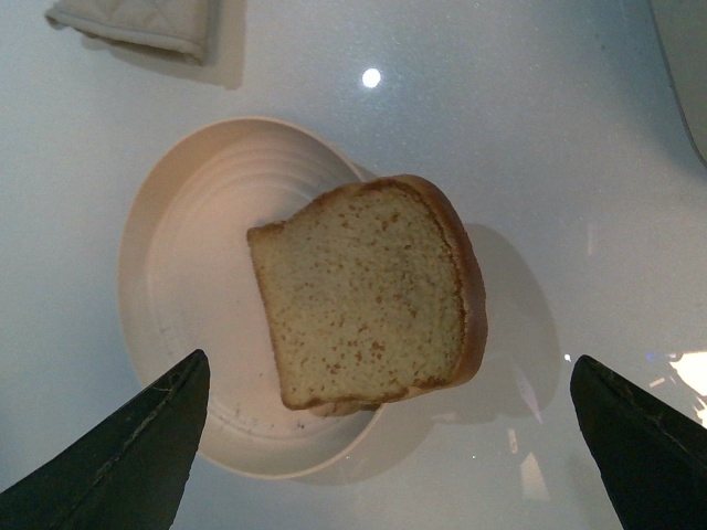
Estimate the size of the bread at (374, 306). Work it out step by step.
Real size ≈ 10.5 cm
Edges: (348, 184), (395, 400)
Size in pixels = √((395 - 348)² + (400 - 184)²) = 221 px
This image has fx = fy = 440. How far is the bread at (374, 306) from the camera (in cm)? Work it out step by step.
Distance = focal length · real size / size in pixels = 440 · 10.5 / 221 = 20.9 cm
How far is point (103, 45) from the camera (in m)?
0.366
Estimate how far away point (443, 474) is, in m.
0.255
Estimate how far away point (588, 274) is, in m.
0.221
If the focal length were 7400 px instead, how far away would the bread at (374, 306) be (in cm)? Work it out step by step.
Distance = focal length · real size / size in pixels = 7400 · 10.5 / 221 = 351.6 cm
